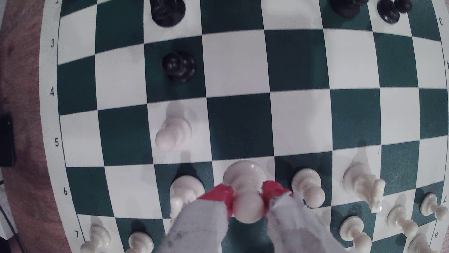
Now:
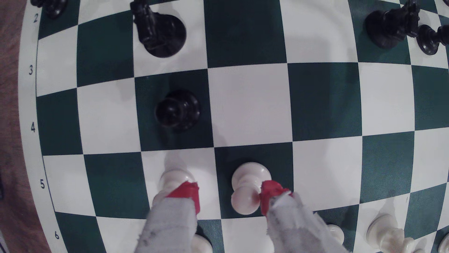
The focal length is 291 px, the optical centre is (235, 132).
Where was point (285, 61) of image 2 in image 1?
[262, 28]
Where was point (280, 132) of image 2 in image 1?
[259, 86]
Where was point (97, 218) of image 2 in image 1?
[105, 167]
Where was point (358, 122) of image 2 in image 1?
[326, 78]
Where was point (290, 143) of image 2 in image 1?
[268, 94]
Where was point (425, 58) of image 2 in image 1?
[387, 26]
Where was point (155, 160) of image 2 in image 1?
[158, 110]
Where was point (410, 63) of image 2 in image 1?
[371, 30]
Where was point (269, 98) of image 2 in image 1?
[250, 58]
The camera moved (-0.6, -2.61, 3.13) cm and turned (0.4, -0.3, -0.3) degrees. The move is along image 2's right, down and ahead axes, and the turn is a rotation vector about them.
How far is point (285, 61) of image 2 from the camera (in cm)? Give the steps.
Same point in image 1: (262, 28)
Lens distortion: too large to triangulate
Depth ≈ 13.0 cm
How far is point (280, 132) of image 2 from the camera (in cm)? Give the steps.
Same point in image 1: (259, 86)
Lens distortion: small
Corrected for the turn = (259, 86) rotated by (-0.4, 0.3, 0.3) degrees = (261, 88)
Parallax in y = 88 - 132 = -44 px
Pixels from centre = 88 - 132 = -44 px
Depth = (focal length · move down - pixels from centre · move ahead) / parallax = (291 · (-2.61) - (-44) · 3.13) / (-44) = (-759.51 - (-137.72)) / (-44) = -621.79 / (-44) = 14.1 cm
